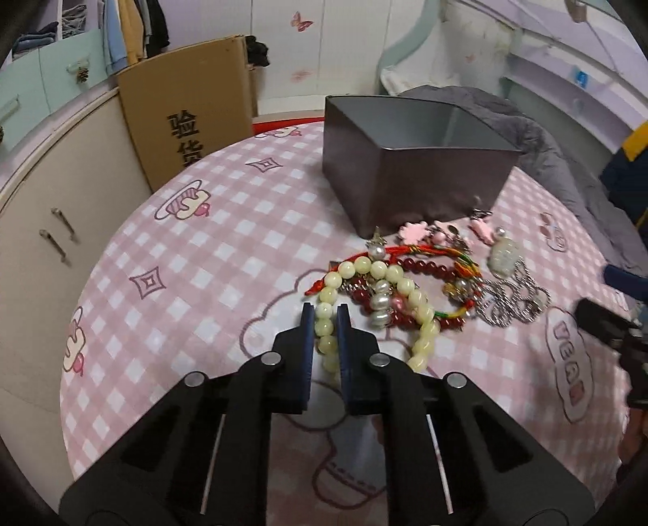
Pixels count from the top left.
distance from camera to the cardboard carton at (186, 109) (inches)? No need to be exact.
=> Somewhere near 25 inches.
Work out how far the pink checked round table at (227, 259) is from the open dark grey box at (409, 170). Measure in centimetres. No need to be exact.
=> I'd say 12 centimetres.
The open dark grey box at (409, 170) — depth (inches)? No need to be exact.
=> It's about 5 inches away.
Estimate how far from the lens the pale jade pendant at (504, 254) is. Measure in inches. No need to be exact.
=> Roughly 6 inches.
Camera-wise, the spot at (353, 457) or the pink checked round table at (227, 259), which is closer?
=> Should be the spot at (353, 457).
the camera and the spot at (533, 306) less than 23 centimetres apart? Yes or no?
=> Yes.
